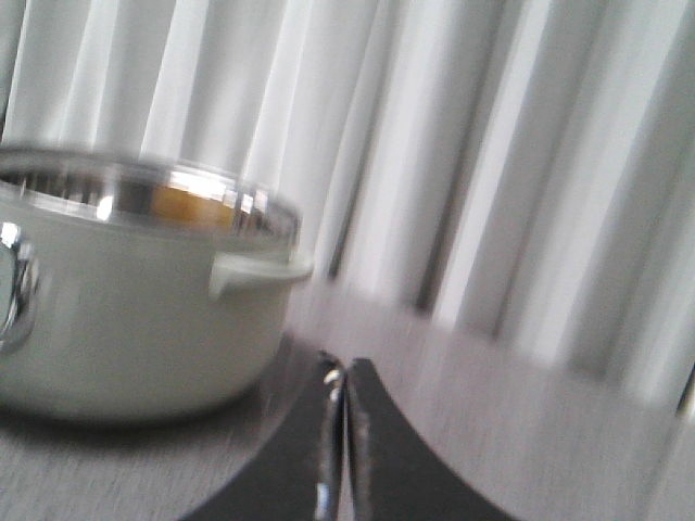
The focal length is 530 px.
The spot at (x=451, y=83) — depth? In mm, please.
683 millimetres

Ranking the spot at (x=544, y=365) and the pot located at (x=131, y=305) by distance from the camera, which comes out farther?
the spot at (x=544, y=365)

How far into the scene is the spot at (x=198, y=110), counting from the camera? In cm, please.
84.5 centimetres

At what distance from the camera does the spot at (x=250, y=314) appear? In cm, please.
33.8 centimetres

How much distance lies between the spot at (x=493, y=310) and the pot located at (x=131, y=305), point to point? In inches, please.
20.6 inches

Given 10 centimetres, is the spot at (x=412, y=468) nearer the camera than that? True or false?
true

